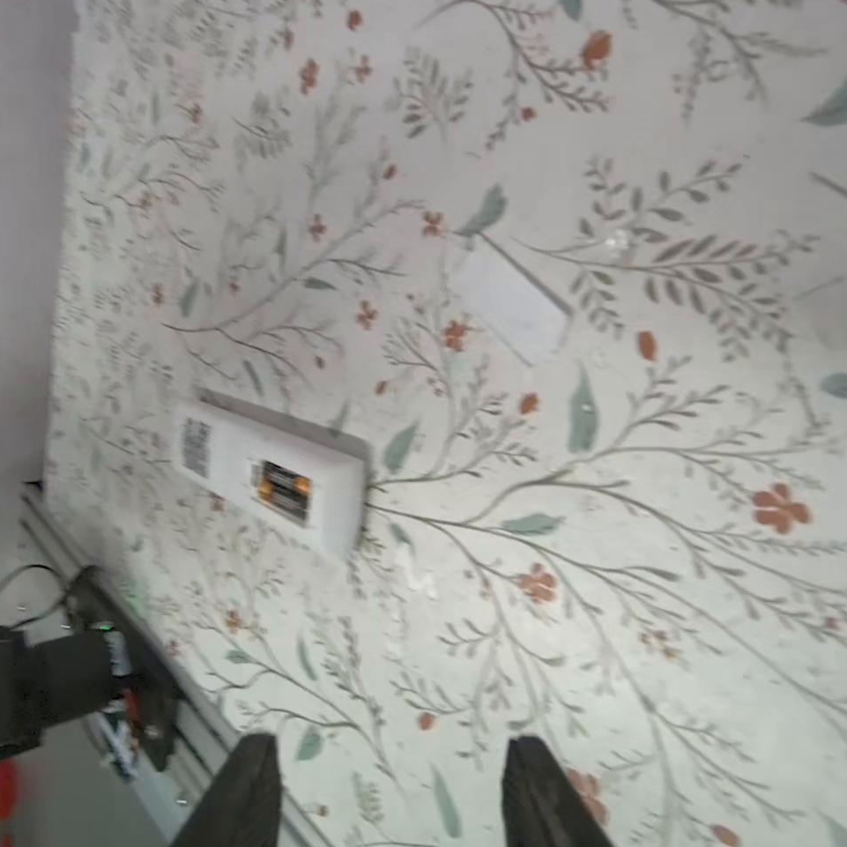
- Give the straight-line distance between the loose cover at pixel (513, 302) and the tool tip. Use m. Leave out the unit.
= 0.182
- Report the depth value at the batteries. Use m. Leave out the unit.
= 0.316
- Left or right of the claw is the batteries?
= left
